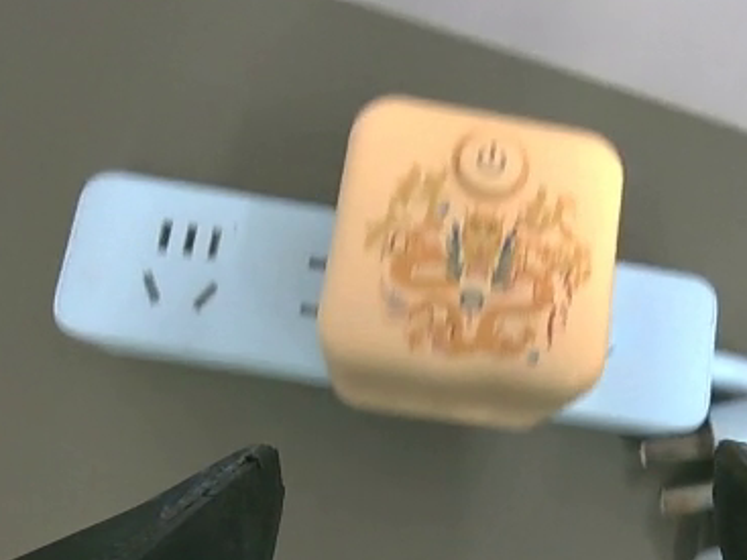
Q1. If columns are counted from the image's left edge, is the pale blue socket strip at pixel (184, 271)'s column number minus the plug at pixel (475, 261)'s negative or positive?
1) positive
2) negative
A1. 2

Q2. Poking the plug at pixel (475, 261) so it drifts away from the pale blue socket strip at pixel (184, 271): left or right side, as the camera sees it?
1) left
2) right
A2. 1

